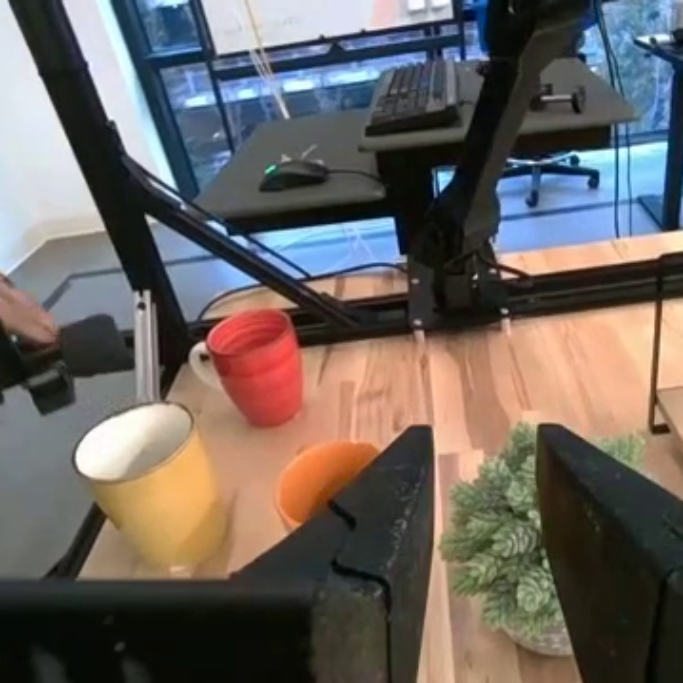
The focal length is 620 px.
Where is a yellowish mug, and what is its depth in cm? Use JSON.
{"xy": [155, 478], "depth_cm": 45.0}
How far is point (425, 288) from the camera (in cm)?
81.1
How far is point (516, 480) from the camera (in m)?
0.371
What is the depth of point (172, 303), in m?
0.740
